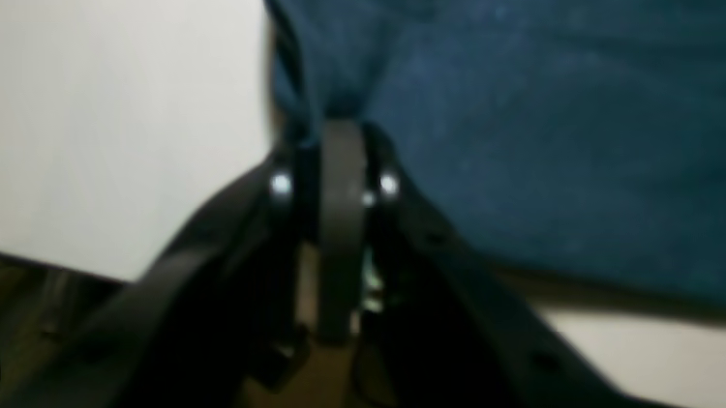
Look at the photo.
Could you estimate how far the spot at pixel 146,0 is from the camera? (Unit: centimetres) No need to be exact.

17 cm.

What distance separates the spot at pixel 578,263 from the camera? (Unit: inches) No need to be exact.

6 in.

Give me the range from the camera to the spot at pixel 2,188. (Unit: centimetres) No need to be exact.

17 cm.

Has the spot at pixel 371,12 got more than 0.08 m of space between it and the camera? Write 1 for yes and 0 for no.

1

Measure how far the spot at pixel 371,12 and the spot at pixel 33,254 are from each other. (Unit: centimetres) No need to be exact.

14 cm.

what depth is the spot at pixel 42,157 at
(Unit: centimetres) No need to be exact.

17 cm.

